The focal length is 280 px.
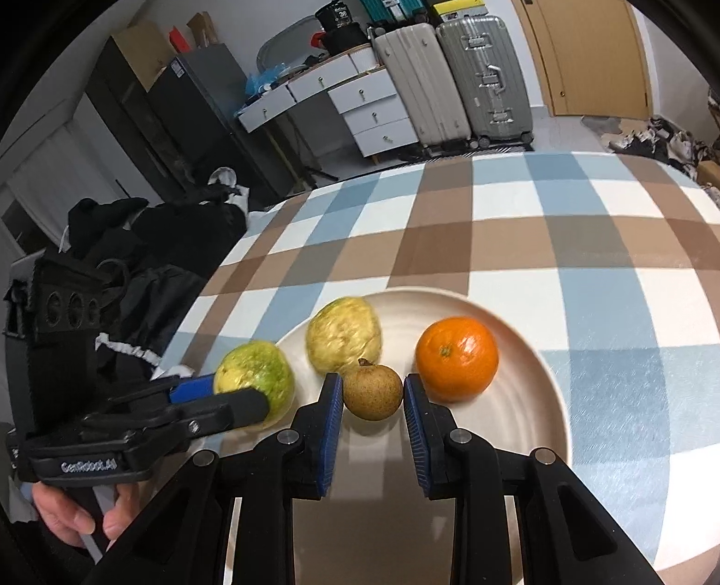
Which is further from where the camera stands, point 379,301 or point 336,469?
point 379,301

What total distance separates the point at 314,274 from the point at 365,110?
159.6 cm

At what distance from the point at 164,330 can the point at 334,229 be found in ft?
1.677

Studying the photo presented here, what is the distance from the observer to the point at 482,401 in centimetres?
13.5

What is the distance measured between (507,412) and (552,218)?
177mm

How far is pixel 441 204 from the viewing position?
0.283 m

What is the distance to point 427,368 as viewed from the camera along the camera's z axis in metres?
0.133

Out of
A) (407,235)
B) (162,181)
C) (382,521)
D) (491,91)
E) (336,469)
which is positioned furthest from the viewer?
(162,181)

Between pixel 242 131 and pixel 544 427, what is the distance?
2.281m

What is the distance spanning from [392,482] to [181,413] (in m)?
0.115

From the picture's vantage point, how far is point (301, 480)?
6.1cm

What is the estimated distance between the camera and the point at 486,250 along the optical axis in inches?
8.38

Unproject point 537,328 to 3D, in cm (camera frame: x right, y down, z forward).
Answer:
(11.1, 2.1, 15.1)

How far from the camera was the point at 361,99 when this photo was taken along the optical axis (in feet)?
4.605

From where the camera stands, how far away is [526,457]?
0.207ft

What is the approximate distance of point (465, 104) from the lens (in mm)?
1285

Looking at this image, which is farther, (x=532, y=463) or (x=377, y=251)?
(x=377, y=251)

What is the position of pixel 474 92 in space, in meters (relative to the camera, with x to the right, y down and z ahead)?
(0.608, -1.122, 1.180)

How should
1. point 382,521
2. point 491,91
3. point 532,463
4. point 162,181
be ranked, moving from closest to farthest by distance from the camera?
point 532,463 < point 382,521 < point 491,91 < point 162,181

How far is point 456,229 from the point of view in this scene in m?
0.246

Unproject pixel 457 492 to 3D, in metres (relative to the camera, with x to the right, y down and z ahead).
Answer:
(0.026, 0.053, 0.058)

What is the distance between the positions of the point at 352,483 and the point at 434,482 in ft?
0.331
